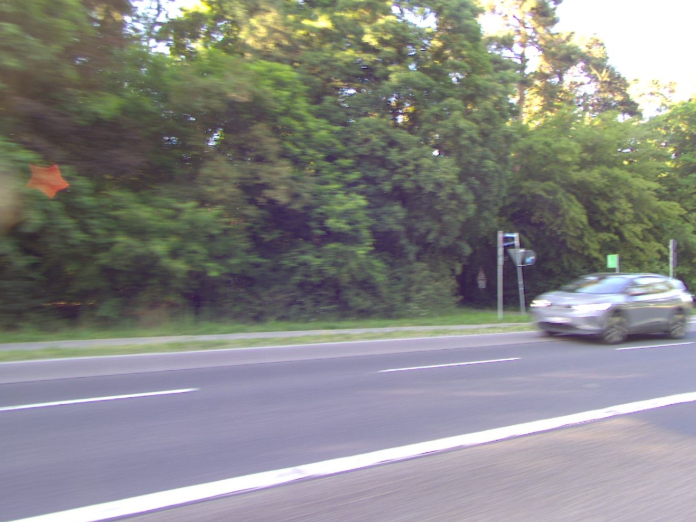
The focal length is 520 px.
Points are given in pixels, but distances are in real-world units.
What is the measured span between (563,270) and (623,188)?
5.43 m

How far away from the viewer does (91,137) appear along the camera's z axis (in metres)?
13.6

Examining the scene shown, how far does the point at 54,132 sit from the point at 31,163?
4.32 metres

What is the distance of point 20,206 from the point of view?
1120 centimetres

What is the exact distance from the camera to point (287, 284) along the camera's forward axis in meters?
16.6

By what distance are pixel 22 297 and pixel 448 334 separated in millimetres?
10531

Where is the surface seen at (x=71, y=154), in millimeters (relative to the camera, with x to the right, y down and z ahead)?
(-7185, -2665, 13292)

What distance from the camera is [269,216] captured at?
19190mm

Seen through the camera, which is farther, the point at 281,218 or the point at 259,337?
the point at 281,218

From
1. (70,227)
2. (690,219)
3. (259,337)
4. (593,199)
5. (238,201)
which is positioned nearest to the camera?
(259,337)

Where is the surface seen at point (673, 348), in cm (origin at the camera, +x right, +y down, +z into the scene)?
(655, 170, 1071)

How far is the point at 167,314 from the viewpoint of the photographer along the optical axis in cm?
1495

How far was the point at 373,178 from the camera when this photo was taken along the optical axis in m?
20.3

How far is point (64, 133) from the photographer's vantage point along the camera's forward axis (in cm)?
1429

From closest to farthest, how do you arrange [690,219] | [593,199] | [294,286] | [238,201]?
[238,201]
[294,286]
[593,199]
[690,219]

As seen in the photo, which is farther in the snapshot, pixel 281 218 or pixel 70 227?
pixel 281 218

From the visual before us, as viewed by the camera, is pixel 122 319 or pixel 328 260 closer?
pixel 122 319

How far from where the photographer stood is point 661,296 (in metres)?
13.2

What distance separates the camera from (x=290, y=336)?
1120 centimetres

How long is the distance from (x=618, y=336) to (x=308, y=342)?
24.7 feet

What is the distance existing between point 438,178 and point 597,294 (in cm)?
814

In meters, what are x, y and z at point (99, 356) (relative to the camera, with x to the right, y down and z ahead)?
(-4.01, 1.48, 8.22)

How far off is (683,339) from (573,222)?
19.5 metres
